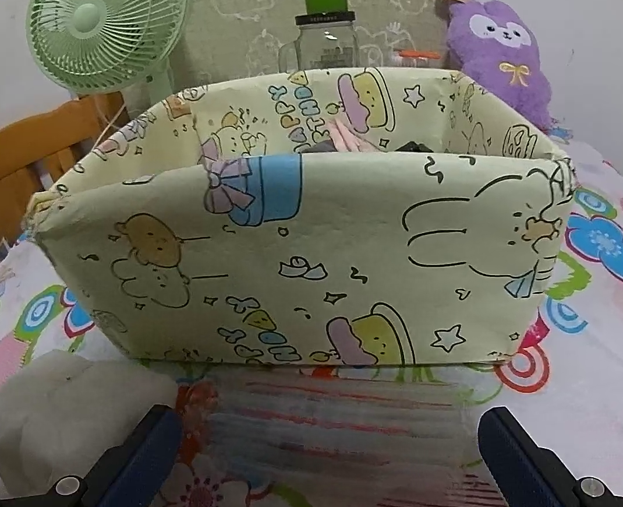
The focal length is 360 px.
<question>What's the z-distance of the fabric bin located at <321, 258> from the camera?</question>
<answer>From where the picture was taken, the fabric bin located at <321, 258> is about 10.8 cm away.</answer>
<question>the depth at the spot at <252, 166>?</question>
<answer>In camera coordinates, the spot at <252, 166> has a depth of 9.0 cm.</answer>
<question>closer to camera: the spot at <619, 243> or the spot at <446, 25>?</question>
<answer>The spot at <619, 243> and the spot at <446, 25> differ in depth, and the closer of them is the spot at <619, 243>.</answer>
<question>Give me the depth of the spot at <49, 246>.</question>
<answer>The camera is separated from the spot at <49, 246> by 10.8 cm.</answer>
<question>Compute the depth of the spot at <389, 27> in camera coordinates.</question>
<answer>The distance between the lens and the spot at <389, 27> is 46.6 cm.</answer>
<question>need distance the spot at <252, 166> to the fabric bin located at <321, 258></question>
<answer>As the crow flies, the spot at <252, 166> to the fabric bin located at <321, 258> is 3.5 cm.</answer>
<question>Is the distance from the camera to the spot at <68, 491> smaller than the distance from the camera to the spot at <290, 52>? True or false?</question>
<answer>true</answer>
